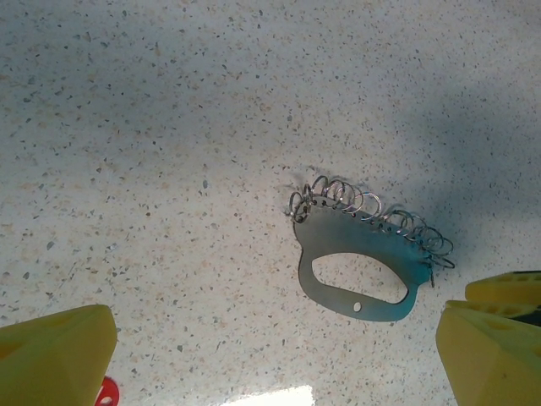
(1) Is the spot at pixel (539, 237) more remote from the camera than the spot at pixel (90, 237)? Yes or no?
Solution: yes
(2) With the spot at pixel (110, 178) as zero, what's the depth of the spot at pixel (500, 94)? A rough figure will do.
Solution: 18 centimeters
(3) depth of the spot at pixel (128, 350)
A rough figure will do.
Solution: 19 centimeters
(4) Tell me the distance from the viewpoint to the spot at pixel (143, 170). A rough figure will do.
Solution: 20 centimeters
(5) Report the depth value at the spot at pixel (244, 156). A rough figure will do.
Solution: 24 centimeters
